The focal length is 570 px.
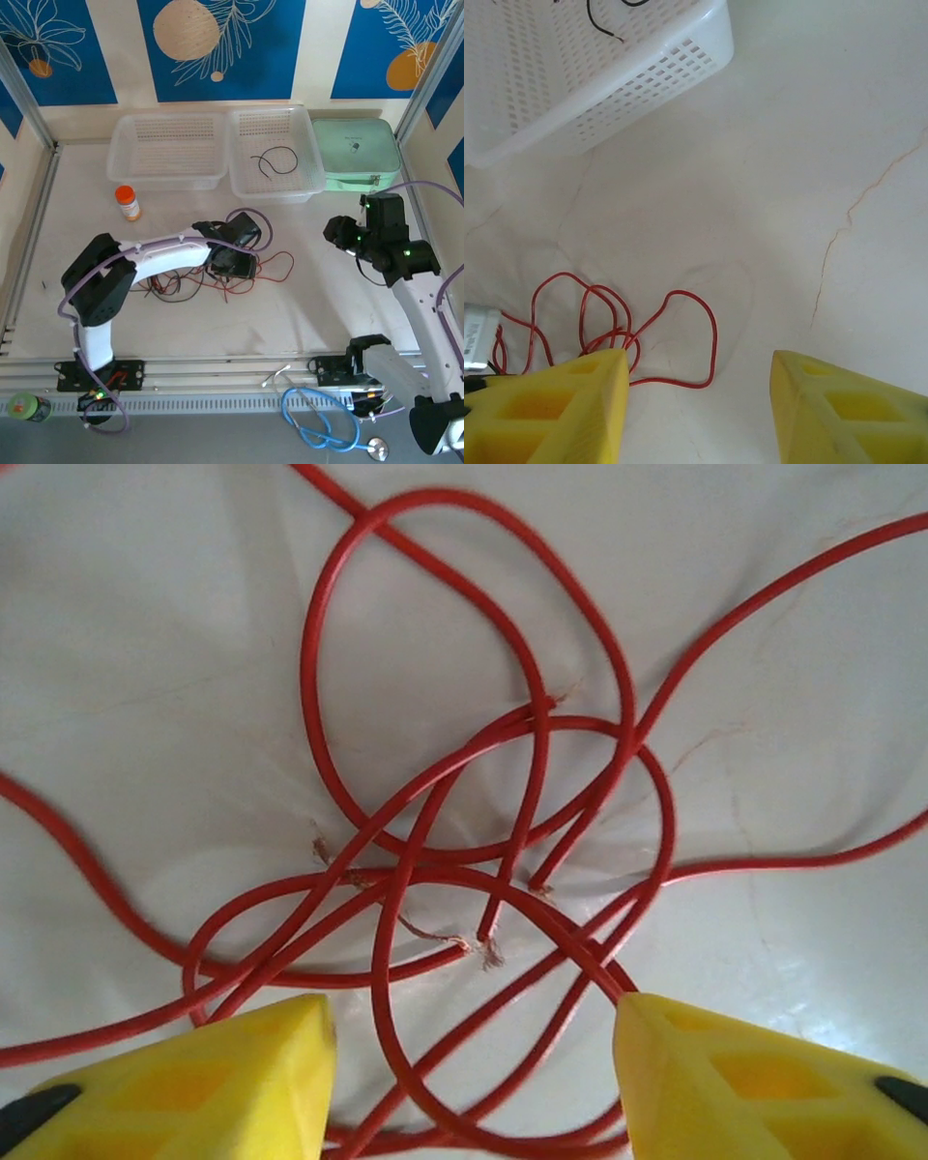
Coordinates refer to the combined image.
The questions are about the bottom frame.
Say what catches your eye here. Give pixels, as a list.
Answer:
- tangled red cables [538,726]

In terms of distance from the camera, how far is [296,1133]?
0.248 ft

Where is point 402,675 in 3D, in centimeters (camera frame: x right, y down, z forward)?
(-1.3, -2.8, 11.7)

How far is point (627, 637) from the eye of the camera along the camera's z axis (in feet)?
0.413

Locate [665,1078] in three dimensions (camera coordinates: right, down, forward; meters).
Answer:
(0.025, 0.033, 0.071)

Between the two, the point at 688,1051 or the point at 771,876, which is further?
the point at 771,876

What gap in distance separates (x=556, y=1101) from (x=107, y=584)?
15.3cm

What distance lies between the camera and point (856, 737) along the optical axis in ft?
0.474

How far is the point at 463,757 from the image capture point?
120mm

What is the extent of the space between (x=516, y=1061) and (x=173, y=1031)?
0.079 meters

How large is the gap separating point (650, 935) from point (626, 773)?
42 mm

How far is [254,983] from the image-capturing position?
11.8cm

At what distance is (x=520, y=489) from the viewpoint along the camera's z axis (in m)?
0.115

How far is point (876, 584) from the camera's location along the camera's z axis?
137 millimetres

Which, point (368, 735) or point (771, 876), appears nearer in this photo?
point (368, 735)

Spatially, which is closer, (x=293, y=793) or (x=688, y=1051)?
(x=688, y=1051)

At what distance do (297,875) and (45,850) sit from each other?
4.7 centimetres

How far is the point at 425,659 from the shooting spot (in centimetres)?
11.7
